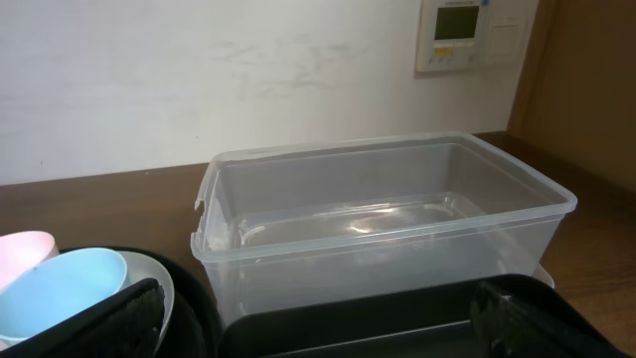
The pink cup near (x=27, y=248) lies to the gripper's left.
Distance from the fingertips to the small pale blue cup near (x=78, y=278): 237 millimetres.
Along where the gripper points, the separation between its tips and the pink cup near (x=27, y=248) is 142 millimetres.
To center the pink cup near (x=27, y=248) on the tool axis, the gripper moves 239 millimetres left and 91 millimetres down.
